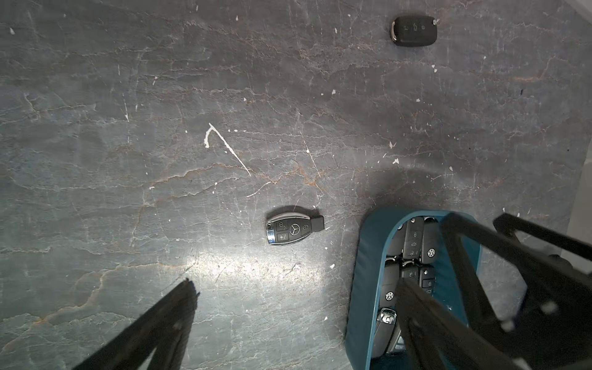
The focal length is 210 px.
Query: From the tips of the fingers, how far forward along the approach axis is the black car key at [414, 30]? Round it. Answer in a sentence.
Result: The forward offset of the black car key at [414, 30] from the gripper's fingertips along the tool axis is 26cm.
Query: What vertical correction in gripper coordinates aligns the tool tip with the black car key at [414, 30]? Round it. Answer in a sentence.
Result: The up/down offset of the black car key at [414, 30] from the tool axis, in the gripper's own frame, is 13cm up.
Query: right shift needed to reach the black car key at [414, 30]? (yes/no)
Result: Yes.
